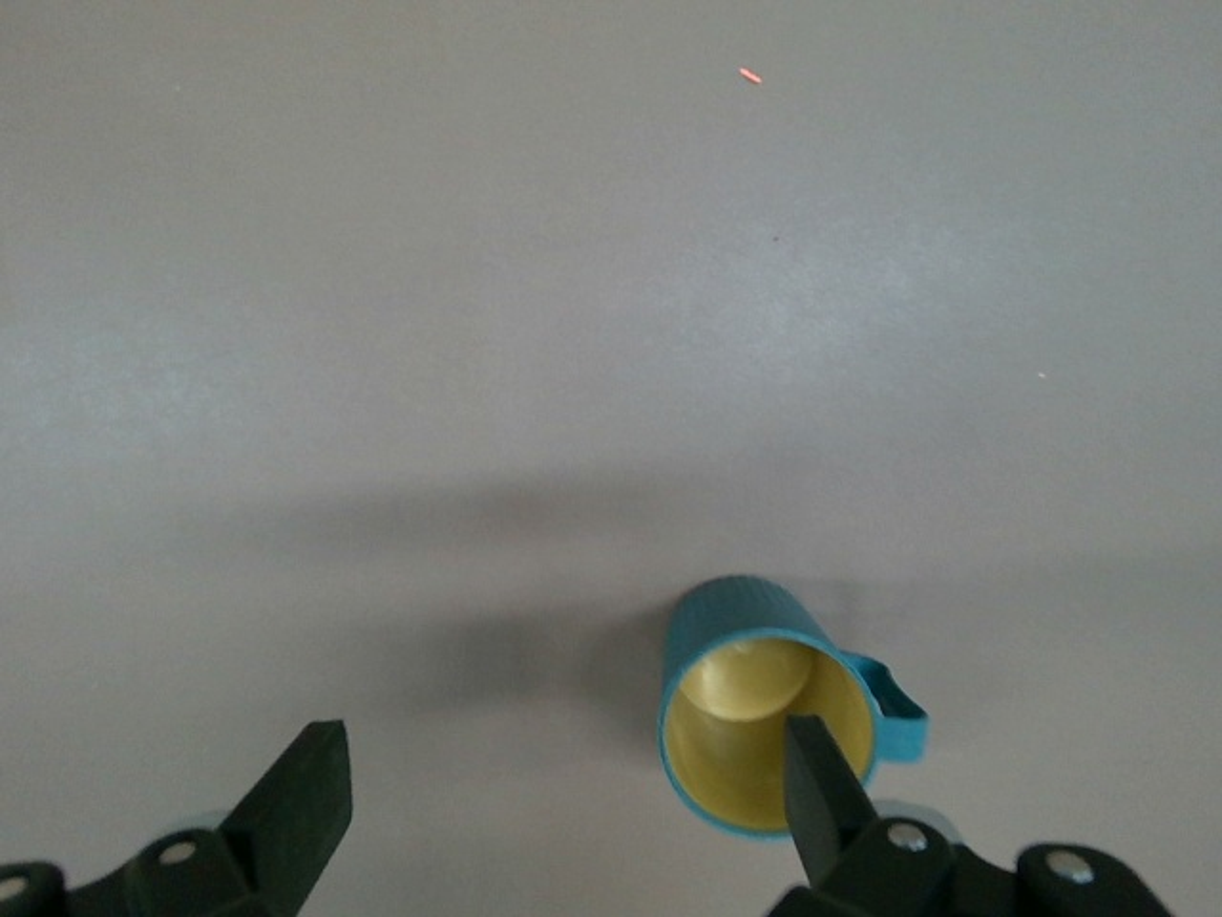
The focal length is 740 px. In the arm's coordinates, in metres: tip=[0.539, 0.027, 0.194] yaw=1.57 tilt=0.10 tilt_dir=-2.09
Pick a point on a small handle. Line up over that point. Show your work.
Small handle: at (902, 736)
Where the gripper would land: (625, 556)
Offset right in the image ≈ 0.109 m
Offset up in the image ≈ -0.053 m
Image right, in the arm's axes = (cos(yaw), sin(yaw)) = (cos(1.57), sin(1.57)) = (0.001, 1.000)
Image up, in the arm's axes = (-sin(yaw), cos(yaw)) = (-1.000, 0.001)
Move = offset right × image right + offset up × image up = 0.109 × (0.001, 1.000) + (-0.053) × (-1.000, 0.001) = (0.053, 0.109) m
Target = tip + move = (0.539, 0.027) + (0.053, 0.109) = (0.592, 0.136) m
Distance to move = √(0.053² + 0.109²) = 0.121 m
Lined up before moving (within 0.02 m)? 0.121 ≥ 0.02, so no
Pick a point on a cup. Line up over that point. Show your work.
Cup: at (753, 663)
Where the gripper would land: (625, 556)
Offset right in the image ≈ 0.061 m
Offset up in the image ≈ -0.052 m
Image right, in the arm's axes = (cos(yaw), sin(yaw)) = (cos(1.57), sin(1.57)) = (0.001, 1.000)
Image up, in the arm's axes = (-sin(yaw), cos(yaw)) = (-1.000, 0.001)
Move = offset right × image right + offset up × image up = 0.061 × (0.001, 1.000) + (-0.052) × (-1.000, 0.001) = (0.052, 0.061) m
Target = tip + move = (0.539, 0.027) + (0.052, 0.061) = (0.591, 0.088) m
Distance to move = √(0.052² + 0.061²) = 0.080 m
Lined up before moving (within 0.02 m)? 0.080 ≥ 0.02, so no
